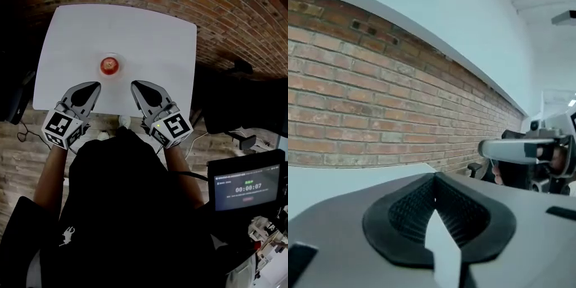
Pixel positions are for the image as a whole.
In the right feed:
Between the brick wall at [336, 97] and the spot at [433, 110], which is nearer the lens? The brick wall at [336, 97].
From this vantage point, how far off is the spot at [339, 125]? 44.7 cm.
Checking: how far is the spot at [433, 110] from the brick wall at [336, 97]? 50.7 cm.
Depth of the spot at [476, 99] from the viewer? 99.6 cm.
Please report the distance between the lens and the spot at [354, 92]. 43.9 cm.
